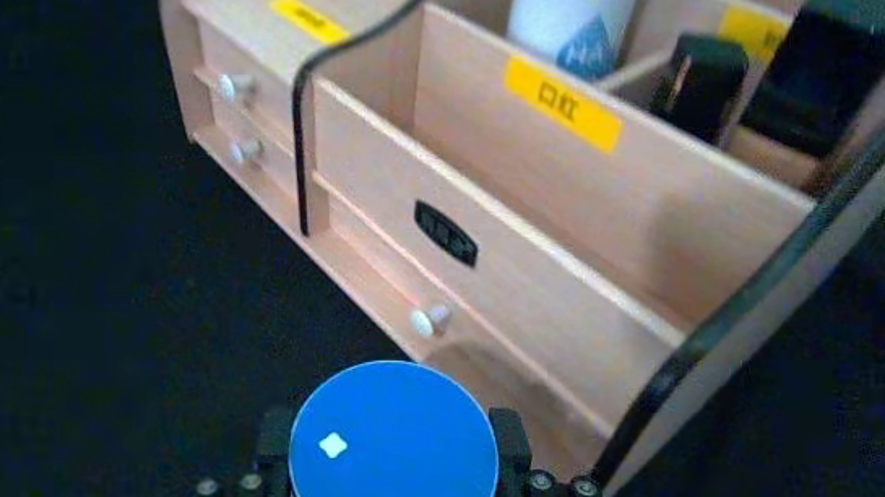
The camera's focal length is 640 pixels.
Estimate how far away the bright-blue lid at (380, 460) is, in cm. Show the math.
True span ≈ 4.6 cm
Endpoints: (289, 460), (497, 460)
Span in pixels = 497 − 289 = 208 px
Depth = focal length × true span / span in pixels = 640 × 4.6 / 208 = 14.2 cm
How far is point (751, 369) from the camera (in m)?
0.256
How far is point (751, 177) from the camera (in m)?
0.184
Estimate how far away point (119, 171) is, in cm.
34.7
